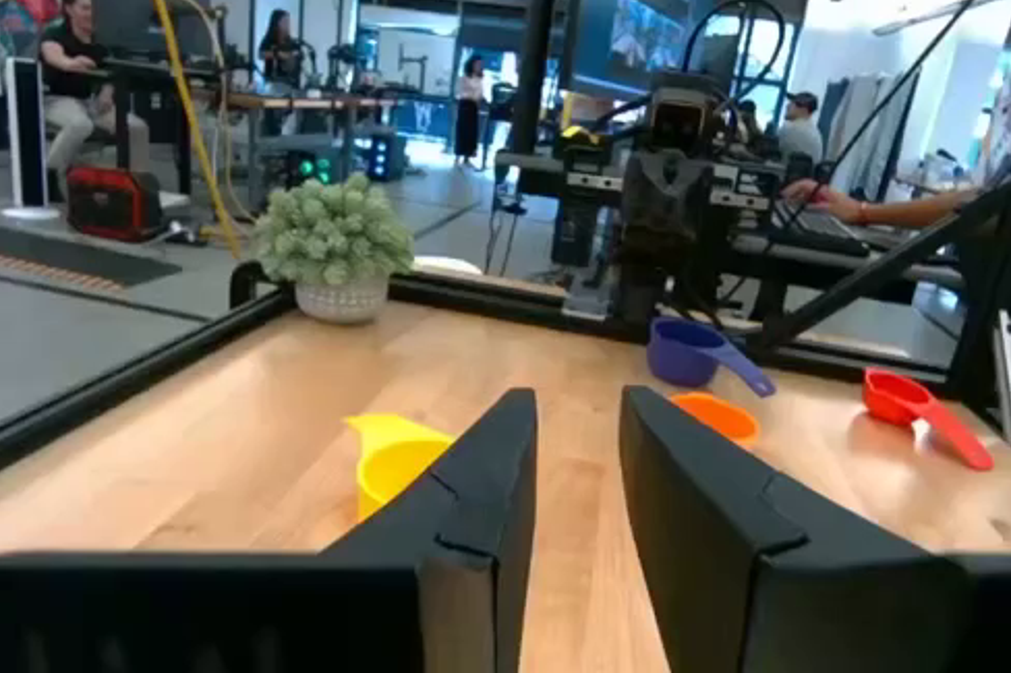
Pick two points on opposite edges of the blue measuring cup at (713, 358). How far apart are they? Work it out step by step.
Physical size ~ 10.5 cm
Opposite edges: (647, 347), (755, 365)
Size in the image = sqrt((755 - 647)**2 + (365 - 347)**2) = 109 px
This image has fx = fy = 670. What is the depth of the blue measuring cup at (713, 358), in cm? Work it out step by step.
Distance from the camera = focal length * physical size / size in the image = 670 * 10.5 / 109 = 64.5 cm
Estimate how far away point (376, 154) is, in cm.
521.5
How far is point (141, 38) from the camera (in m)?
3.95
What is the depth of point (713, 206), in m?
0.62
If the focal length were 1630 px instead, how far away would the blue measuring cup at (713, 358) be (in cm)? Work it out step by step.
Distance from the camera = focal length * physical size / size in the image = 1630 * 10.5 / 109 = 157.0 cm
